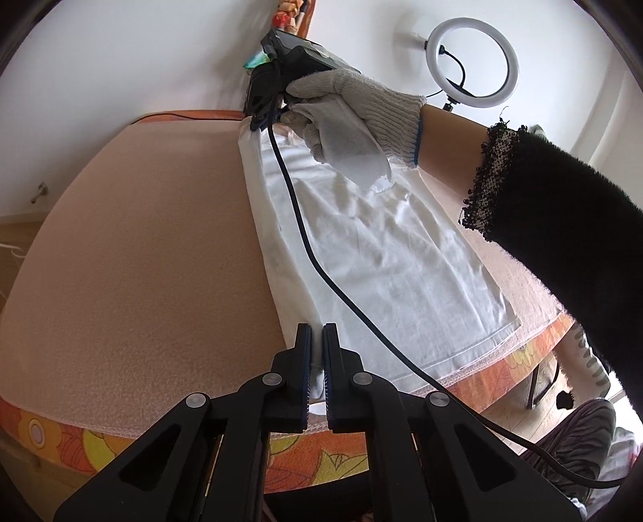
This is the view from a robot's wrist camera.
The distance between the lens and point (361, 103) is 0.171m.
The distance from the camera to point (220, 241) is 0.215m.
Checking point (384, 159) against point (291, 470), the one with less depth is point (291, 470).
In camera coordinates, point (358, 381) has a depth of 0.075m.
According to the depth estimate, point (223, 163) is 0.304m from the camera.
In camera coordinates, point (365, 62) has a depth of 0.432m.
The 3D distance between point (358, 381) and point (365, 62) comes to 0.639m.
